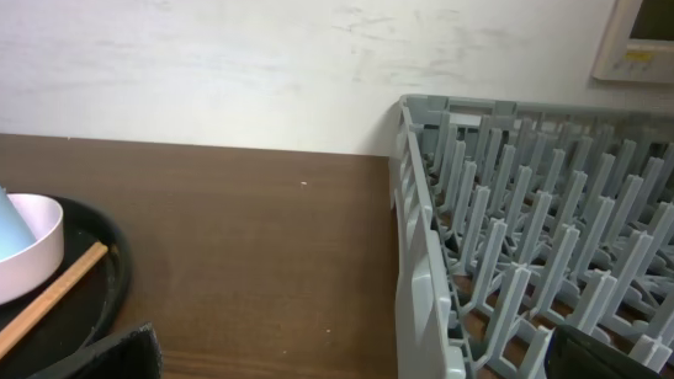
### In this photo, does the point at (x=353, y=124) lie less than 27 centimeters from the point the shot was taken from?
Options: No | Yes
No

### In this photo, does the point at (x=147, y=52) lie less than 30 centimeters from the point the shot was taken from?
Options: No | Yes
No

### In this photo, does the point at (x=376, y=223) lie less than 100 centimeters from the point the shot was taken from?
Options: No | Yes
Yes

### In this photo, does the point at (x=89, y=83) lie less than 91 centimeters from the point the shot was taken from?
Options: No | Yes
Yes

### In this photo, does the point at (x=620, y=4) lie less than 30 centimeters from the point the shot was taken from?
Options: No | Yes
No

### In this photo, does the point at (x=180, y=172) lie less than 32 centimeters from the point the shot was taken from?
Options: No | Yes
No

